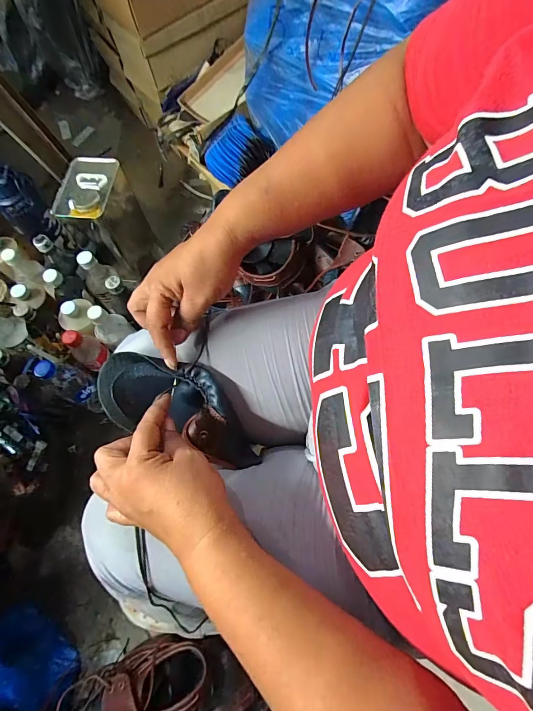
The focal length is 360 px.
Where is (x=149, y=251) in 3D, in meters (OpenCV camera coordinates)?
(-0.300, -0.266, 0.924)

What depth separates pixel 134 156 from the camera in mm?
1049

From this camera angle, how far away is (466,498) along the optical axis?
0.136 metres

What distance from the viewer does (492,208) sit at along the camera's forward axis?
151mm

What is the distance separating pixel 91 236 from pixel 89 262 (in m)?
0.107

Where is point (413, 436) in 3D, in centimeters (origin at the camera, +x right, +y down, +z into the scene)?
(6.4, 3.5, 15.8)

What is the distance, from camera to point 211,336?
0.358 metres

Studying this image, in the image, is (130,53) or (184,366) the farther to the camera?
(130,53)

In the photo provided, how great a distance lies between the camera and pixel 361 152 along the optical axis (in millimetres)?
290

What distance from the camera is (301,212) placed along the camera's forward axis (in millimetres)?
313

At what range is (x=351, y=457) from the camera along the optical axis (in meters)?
0.223

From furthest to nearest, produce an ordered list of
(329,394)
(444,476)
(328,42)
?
(328,42) → (329,394) → (444,476)

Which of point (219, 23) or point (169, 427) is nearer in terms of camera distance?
point (169, 427)

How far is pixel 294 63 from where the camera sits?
1.907ft

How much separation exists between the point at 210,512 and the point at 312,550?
101 millimetres

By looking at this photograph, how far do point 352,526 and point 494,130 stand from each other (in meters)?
0.224

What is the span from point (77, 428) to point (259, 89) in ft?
2.526

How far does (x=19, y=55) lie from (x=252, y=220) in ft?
4.077

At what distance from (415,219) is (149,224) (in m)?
0.898

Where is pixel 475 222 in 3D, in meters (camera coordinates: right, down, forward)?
(0.089, -0.057, 0.154)

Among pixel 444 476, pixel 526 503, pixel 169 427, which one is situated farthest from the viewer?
pixel 169 427

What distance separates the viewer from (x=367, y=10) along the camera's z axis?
456 millimetres

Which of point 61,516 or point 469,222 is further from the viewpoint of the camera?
point 61,516
